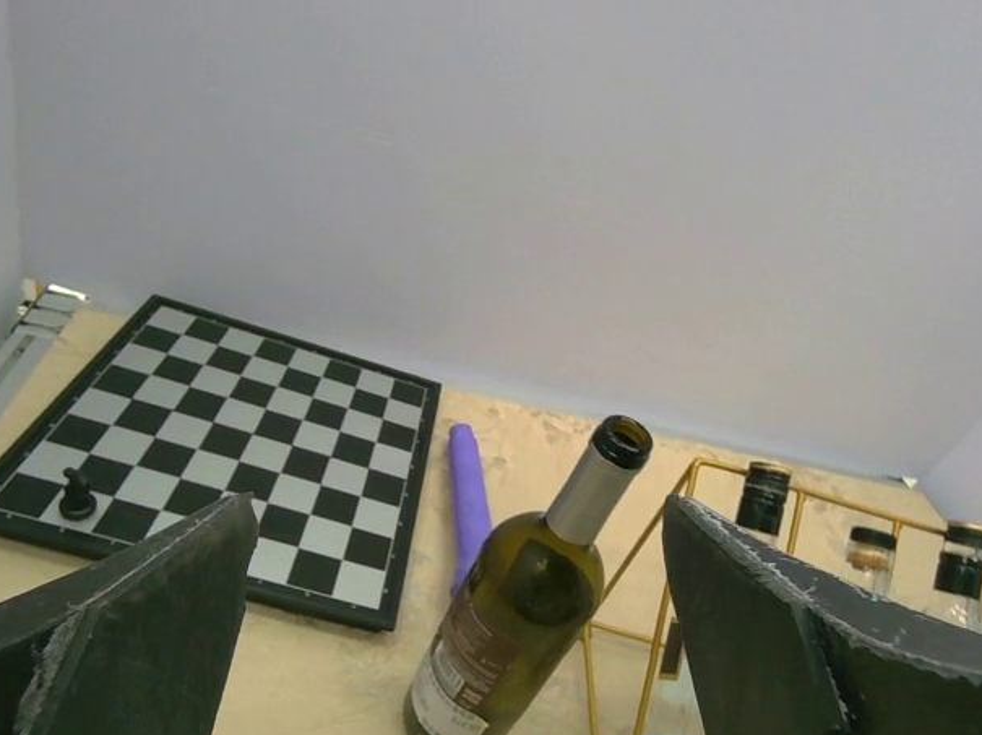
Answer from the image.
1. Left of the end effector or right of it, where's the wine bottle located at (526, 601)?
right
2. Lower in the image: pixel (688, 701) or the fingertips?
pixel (688, 701)
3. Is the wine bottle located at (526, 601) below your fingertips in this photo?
yes
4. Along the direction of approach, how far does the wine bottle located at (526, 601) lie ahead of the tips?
83 millimeters
